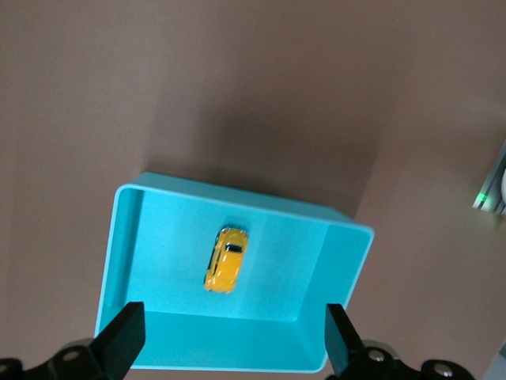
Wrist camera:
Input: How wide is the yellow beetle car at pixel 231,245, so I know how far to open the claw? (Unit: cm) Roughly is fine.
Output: 4 cm
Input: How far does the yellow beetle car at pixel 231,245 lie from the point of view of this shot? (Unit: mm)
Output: 447 mm
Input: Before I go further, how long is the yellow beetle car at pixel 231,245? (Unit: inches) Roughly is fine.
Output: 4 in
